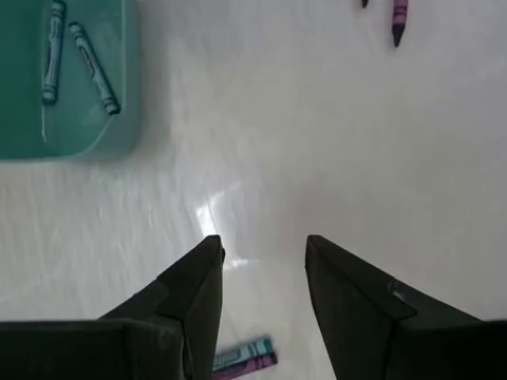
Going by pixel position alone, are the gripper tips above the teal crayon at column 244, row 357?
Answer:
Yes.
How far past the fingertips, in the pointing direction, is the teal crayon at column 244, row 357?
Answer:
Approximately 83 millimetres.
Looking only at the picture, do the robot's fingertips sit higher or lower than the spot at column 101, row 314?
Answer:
Higher.
